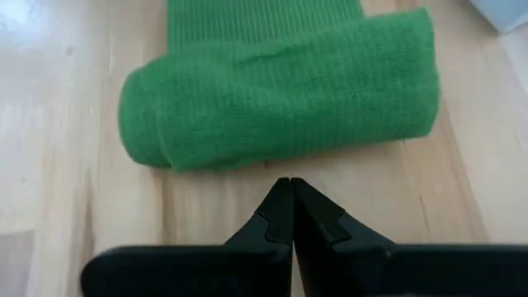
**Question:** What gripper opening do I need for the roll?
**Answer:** 4.3cm

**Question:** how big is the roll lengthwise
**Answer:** 11.4cm

